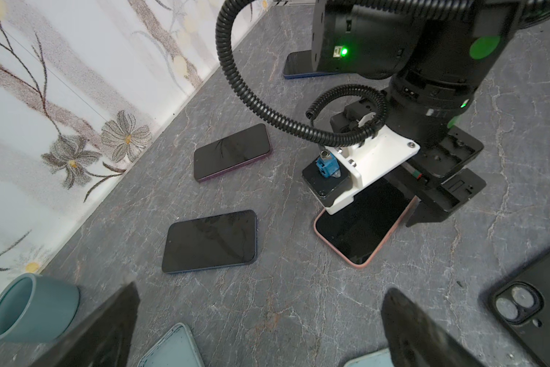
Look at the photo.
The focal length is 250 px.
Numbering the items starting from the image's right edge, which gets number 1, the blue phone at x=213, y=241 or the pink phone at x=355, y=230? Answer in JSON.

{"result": "the pink phone"}

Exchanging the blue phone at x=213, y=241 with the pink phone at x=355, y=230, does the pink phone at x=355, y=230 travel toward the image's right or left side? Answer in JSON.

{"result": "left"}

